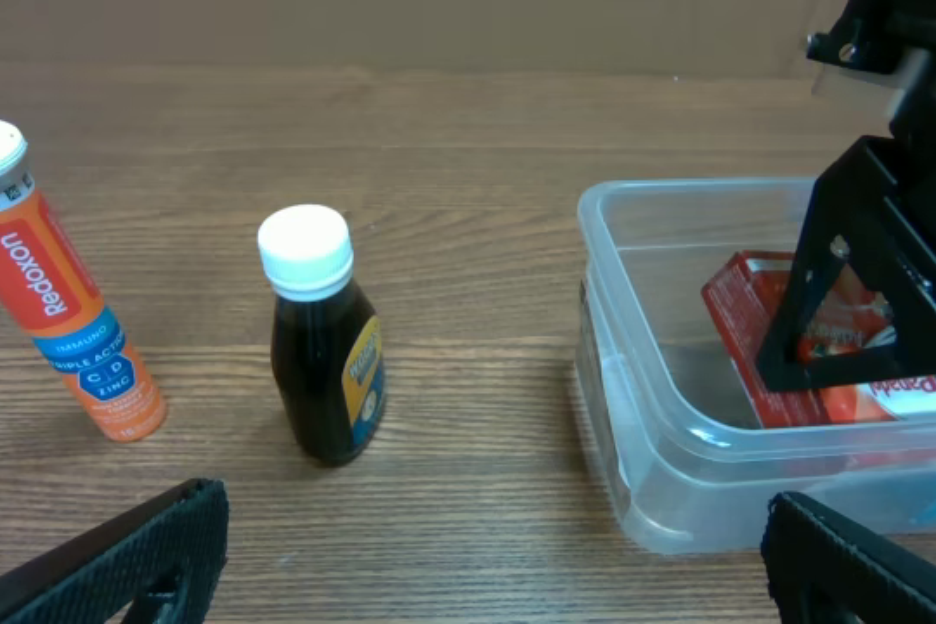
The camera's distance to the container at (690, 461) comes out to one hundred sixty-five millimetres.
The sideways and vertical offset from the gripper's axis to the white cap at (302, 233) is sixty-two millimetres left and fifteen millimetres up.
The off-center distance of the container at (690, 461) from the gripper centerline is fifty-nine millimetres right.
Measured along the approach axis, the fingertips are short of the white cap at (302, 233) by one hundred seven millimetres.
